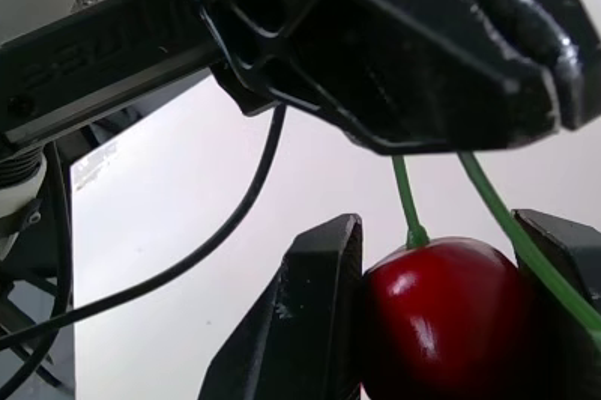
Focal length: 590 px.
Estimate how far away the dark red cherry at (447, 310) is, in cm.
7.6
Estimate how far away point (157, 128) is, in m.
0.63
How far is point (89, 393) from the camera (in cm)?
37.9
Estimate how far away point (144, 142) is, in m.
0.62
